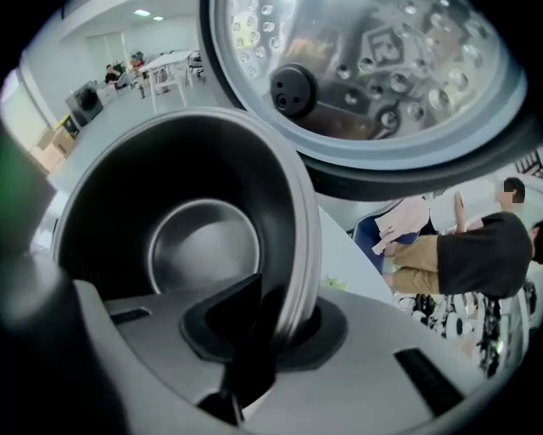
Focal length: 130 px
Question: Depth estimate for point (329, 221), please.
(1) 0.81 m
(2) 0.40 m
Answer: 2

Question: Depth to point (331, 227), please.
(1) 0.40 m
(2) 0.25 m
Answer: 1

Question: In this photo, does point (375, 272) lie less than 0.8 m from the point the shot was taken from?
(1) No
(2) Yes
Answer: 2

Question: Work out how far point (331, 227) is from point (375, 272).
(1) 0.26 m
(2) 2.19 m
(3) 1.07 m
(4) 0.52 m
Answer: 1

